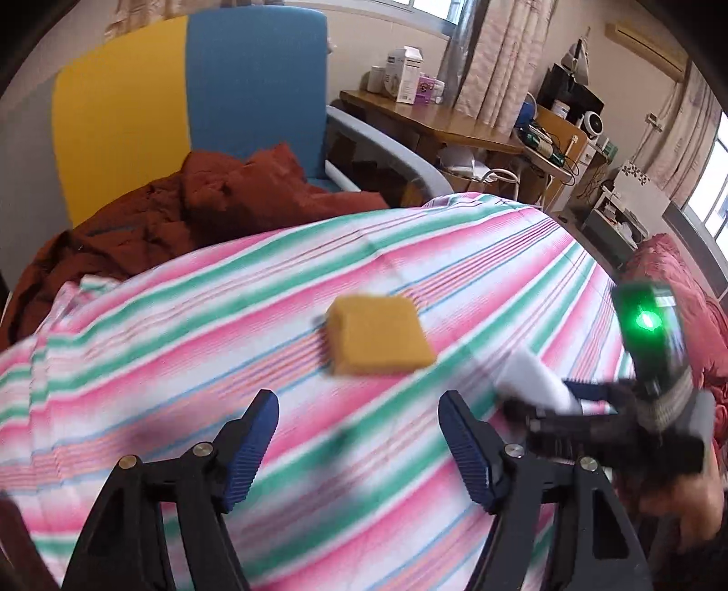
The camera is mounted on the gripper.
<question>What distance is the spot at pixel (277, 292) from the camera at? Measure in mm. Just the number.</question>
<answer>232</answer>
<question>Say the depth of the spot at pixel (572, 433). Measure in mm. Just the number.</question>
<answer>120</answer>
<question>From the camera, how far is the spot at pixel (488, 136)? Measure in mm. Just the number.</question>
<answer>742</answer>
